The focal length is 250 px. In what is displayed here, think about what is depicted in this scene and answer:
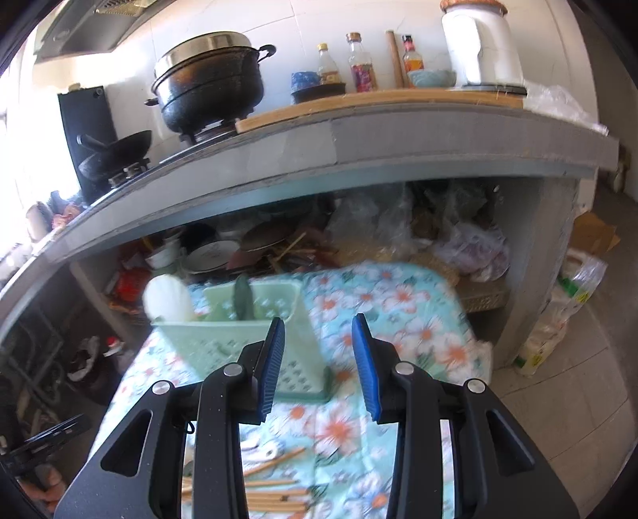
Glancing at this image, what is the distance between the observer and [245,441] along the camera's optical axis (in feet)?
0.737

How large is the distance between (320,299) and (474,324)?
0.446 m

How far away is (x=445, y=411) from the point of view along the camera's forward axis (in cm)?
6.2

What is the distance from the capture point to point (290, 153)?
28.1cm

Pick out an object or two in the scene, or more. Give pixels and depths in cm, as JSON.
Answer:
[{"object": "metal spoon", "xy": [243, 301], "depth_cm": 22.1}, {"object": "white paddle", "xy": [167, 300], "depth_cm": 27.5}, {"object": "green caddy", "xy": [239, 339], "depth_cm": 21.4}]

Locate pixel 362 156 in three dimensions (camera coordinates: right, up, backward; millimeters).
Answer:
(56, 130, -273)

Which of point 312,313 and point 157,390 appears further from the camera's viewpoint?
point 312,313

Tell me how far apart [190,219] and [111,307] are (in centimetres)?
66.7

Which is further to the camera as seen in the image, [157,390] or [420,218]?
[420,218]

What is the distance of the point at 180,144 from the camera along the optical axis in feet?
2.673

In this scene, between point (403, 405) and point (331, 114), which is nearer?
point (403, 405)

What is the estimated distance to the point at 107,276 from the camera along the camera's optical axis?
70.6 centimetres

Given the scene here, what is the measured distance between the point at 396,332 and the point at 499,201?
42.6 centimetres

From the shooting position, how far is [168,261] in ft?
2.477

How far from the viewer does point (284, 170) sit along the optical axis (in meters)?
0.295

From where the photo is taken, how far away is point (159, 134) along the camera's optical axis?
31.18 inches

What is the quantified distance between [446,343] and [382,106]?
0.310 m

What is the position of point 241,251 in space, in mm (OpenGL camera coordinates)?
(-207, 35, -665)
